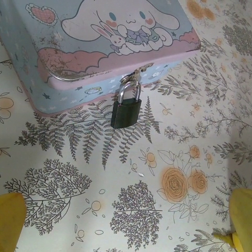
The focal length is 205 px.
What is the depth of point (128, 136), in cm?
22.8
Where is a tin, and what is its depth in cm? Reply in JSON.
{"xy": [84, 47], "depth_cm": 14.2}
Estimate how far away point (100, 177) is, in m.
0.197
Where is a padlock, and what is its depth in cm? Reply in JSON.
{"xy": [126, 111], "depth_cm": 20.6}
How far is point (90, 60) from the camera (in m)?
0.141
